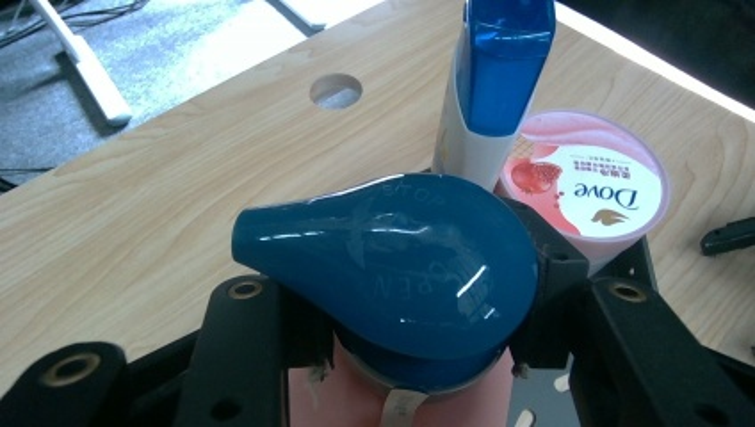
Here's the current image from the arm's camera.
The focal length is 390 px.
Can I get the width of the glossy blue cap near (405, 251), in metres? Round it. 0.04 metres
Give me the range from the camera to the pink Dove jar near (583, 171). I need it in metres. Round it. 0.22 metres
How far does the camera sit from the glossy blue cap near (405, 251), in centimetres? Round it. 7 centimetres
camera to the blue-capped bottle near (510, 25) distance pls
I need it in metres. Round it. 0.13 metres
